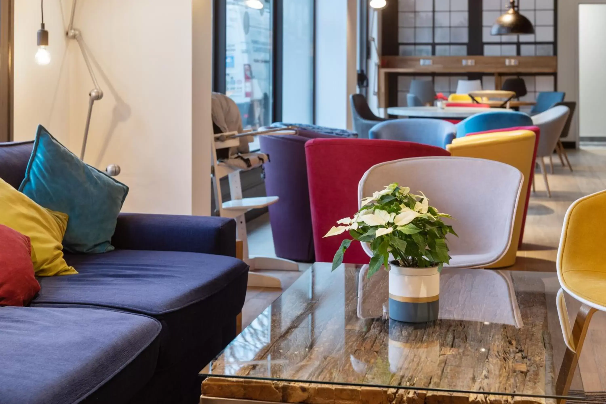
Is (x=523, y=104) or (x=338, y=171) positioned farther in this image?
(x=523, y=104)

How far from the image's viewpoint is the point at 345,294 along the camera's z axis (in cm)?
184

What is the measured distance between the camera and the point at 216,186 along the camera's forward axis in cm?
360

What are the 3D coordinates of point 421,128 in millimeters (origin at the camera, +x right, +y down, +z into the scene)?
(987, -610, 5672)

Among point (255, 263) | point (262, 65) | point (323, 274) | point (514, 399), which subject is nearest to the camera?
point (514, 399)

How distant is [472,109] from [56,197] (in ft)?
16.0

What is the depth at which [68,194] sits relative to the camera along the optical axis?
7.94 ft

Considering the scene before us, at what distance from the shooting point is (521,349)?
4.64ft

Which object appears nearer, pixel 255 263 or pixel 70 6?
pixel 70 6

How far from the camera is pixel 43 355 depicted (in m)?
1.45

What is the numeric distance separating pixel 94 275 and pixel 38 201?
386 millimetres

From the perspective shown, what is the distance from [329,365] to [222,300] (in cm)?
96

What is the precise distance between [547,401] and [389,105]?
1154cm

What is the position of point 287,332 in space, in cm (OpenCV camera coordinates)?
(-3, 29, 152)

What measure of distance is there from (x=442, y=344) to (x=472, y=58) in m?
11.1

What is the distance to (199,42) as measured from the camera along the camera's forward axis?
336 cm

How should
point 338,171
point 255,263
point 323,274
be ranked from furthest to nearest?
point 255,263 → point 338,171 → point 323,274

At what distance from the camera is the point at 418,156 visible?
302cm

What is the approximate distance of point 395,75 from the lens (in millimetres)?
12328

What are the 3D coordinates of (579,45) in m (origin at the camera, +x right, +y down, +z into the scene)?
(4.96, -2.80, 12.19)

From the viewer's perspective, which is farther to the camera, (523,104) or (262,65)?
(523,104)

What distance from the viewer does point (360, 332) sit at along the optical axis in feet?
4.97

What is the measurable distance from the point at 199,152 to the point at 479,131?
2.96m
